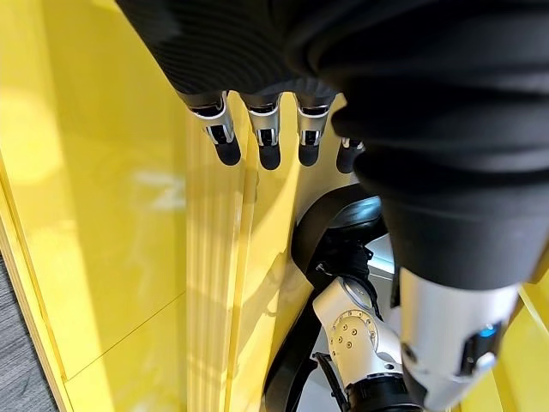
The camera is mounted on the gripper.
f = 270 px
[request] I want to know how far the surface at (x=407, y=266) is from the camera. In centimeters, please.
[reply] 6.6
[request] Find the distance between the surface at (x=337, y=21) and the camera. In centimeters, please.
[reply] 4.6
[request] Which would the camera see as farther away: the surface at (x=195, y=64) or the surface at (x=74, y=191)?
[reply] surface at (x=74, y=191)
[request] Check whether the surface at (x=447, y=293) lies at a greater depth than the surface at (x=208, y=306). (yes/no)
[reply] No
[request] Can you measure the surface at (x=74, y=191) to the surface at (x=407, y=266)? In centimeters, please.
[reply] 43.5
